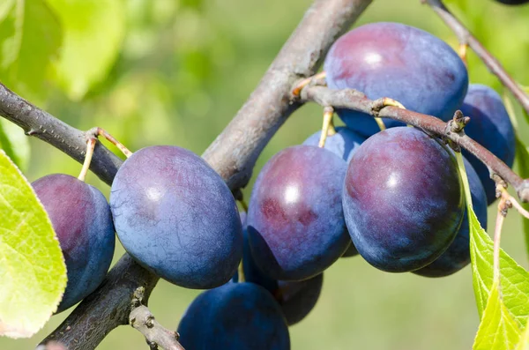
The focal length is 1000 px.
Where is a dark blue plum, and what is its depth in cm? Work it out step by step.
Position in the image: (403, 199)
Opposite edges: (401, 271), (405, 127)
Span in pixels = √((405 − 401)² + (271 − 127)²) = 144 px
Physical span ≈ 4.2 cm
Depth = focal length × physical span / span in pixels = 1000 × 4.2 / 144 = 29.2 cm
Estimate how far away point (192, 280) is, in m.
0.293
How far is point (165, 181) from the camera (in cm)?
28.8
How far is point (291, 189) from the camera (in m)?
0.319
